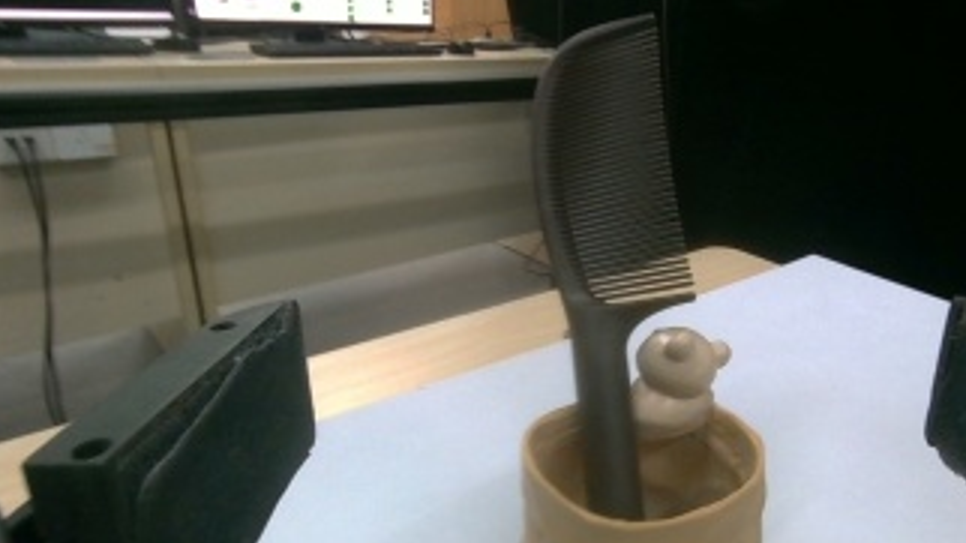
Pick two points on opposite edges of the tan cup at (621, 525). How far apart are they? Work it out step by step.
Real size ≈ 7.0 cm
Edge pixels: (526, 525), (760, 525)
Size in the image = 760 − 526 = 234 px
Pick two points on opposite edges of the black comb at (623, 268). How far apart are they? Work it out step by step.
Real size ≈ 4.3 cm
Edge pixels: (557, 278), (685, 260)
Size in the image = √((685 − 557)² + (278 − 260)²) = 129 px
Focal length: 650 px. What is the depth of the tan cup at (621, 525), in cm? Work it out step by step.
Distance = focal length × real size ÷ size in the image = 650 × 7.0 ÷ 234 = 19.4 cm
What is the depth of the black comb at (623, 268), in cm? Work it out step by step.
Distance = focal length × real size ÷ size in the image = 650 × 4.3 ÷ 129 = 21.7 cm
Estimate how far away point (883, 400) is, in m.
0.38
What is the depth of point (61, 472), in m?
0.06
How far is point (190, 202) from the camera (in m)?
1.28
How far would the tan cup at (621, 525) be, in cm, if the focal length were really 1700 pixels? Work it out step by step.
Distance = focal length × real size ÷ size in the image = 1700 × 7.0 ÷ 234 = 50.9 cm
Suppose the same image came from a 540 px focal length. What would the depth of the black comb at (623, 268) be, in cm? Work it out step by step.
Distance = focal length × real size ÷ size in the image = 540 × 4.3 ÷ 129 = 18.0 cm
